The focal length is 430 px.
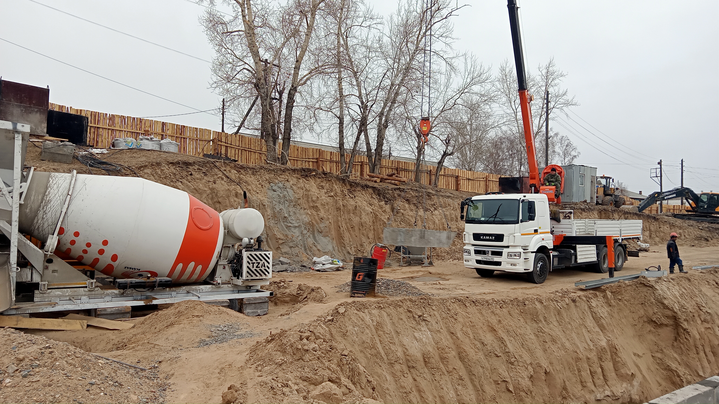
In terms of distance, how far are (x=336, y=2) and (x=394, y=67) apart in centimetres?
459

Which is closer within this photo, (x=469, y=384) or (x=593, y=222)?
(x=469, y=384)

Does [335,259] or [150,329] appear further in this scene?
[335,259]

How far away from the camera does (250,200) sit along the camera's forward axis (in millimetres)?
16672

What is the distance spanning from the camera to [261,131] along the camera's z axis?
2088 centimetres

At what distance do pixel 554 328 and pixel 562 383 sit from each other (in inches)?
46.0

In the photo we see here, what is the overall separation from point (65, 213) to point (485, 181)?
95.4ft

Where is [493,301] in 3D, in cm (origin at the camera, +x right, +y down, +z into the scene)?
(302, 223, 968)

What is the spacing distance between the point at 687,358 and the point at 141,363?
13.1 metres

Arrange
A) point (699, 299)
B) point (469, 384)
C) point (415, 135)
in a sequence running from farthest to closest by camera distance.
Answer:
1. point (415, 135)
2. point (699, 299)
3. point (469, 384)

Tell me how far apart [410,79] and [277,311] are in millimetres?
16845

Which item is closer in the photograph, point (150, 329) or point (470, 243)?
point (150, 329)

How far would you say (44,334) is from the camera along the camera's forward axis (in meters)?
6.76

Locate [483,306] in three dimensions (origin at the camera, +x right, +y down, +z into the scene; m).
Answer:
(2.71, 2.28, 9.39)

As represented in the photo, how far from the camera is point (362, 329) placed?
24.5 ft

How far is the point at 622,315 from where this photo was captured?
11.6 m

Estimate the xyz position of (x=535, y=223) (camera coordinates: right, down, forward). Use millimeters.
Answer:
(5482, 680, 13359)

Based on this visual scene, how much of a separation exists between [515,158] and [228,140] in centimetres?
3860

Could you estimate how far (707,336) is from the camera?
476 inches

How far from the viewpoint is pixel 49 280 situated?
7.52 metres

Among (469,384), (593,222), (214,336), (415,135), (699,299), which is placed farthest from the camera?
(415,135)

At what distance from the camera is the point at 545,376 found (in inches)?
362

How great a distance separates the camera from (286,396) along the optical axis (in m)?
4.58
